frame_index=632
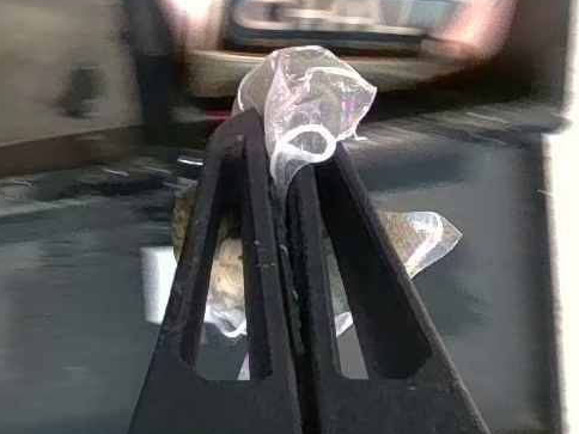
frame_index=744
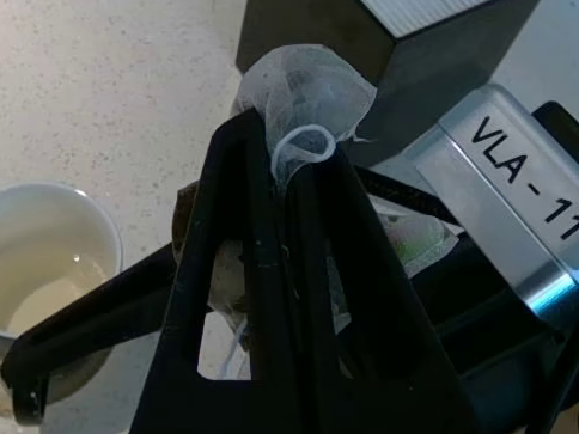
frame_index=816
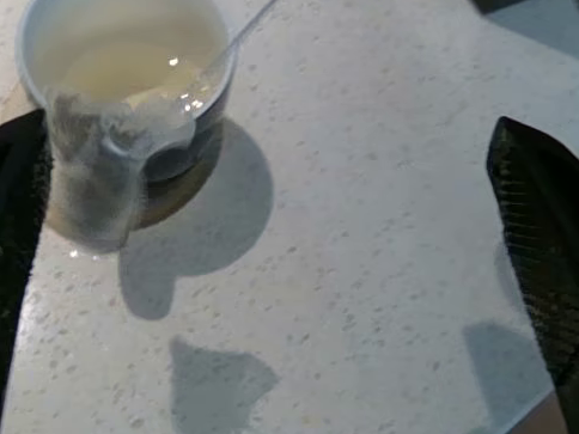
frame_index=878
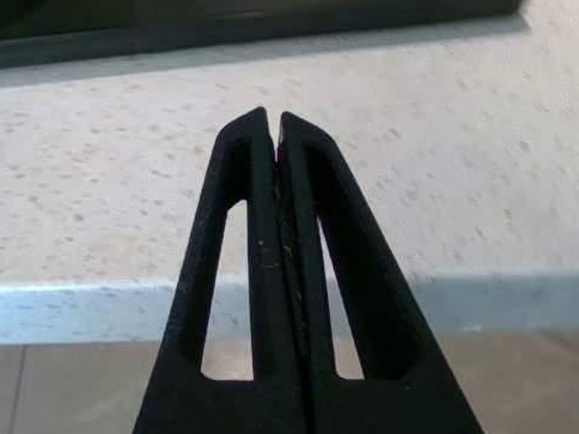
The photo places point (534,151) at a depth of 326 mm.
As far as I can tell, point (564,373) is 1173 mm from the camera.
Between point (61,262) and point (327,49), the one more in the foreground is point (61,262).
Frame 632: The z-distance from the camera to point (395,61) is 164 mm.
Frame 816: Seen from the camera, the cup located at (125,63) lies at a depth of 356 mm.
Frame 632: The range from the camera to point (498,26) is 162 mm.
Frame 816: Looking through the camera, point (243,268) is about 384 mm away.
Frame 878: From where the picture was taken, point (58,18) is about 368 mm away.
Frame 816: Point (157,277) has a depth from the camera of 375 mm.
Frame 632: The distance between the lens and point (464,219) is 227 mm.
